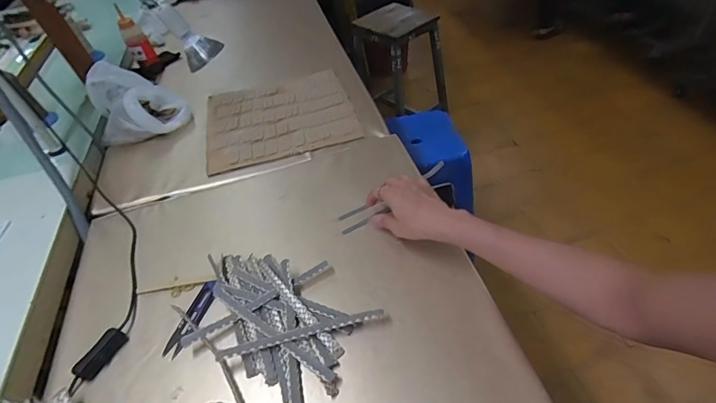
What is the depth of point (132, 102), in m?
0.736
